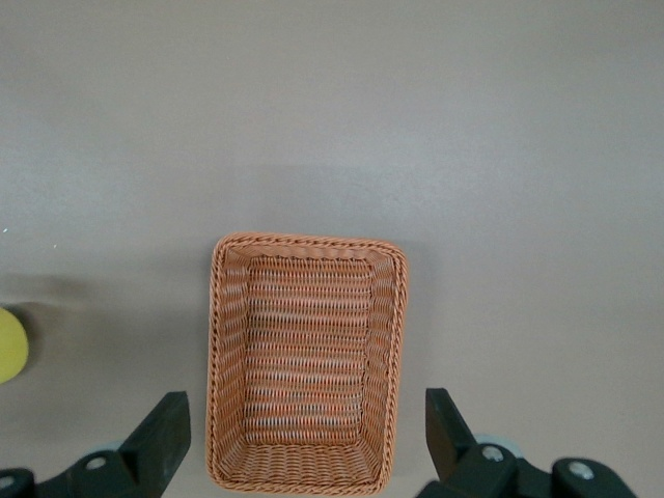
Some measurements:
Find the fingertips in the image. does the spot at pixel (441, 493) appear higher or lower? lower
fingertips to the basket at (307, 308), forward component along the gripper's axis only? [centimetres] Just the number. 39
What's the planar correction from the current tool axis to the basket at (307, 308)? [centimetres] left by 2, down by 7
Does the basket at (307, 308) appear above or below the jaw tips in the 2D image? above
